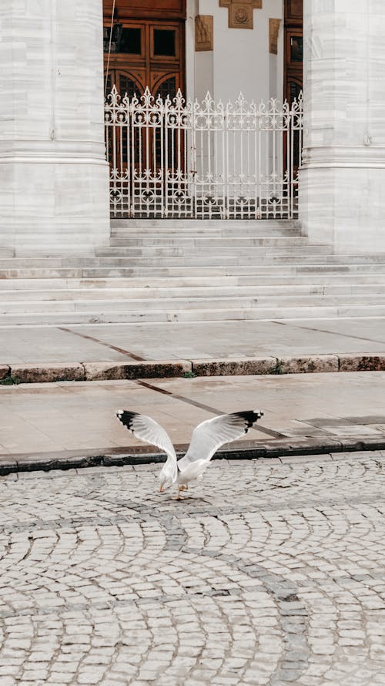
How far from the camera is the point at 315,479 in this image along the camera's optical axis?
251 inches

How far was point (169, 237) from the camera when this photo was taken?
16.7 metres

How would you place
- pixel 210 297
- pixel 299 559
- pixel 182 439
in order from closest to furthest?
pixel 299 559 → pixel 182 439 → pixel 210 297

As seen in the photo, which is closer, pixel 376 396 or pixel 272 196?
pixel 376 396

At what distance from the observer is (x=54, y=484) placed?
6297mm

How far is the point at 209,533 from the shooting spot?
521 cm

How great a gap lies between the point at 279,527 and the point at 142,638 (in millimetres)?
1552

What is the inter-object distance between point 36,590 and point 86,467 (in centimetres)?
234

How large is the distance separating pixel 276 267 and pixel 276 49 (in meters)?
8.33

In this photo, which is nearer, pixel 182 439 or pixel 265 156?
pixel 182 439

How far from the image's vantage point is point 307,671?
3590 mm

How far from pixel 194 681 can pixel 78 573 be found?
121 centimetres

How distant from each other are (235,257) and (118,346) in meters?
5.00

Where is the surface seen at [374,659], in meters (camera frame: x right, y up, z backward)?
(0.61, -1.06, -3.70)

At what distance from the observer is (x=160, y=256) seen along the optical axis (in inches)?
633

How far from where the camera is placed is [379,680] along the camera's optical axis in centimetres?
352

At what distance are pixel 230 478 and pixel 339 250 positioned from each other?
11389mm

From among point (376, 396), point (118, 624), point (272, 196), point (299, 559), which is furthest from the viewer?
point (272, 196)

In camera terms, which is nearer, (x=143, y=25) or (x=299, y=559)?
(x=299, y=559)

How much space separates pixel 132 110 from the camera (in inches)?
682

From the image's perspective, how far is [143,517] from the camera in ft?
18.1

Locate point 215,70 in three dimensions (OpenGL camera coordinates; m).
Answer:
(0.47, 5.42, -22.02)

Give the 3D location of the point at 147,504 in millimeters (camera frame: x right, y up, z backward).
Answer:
(-236, -844, -5785)
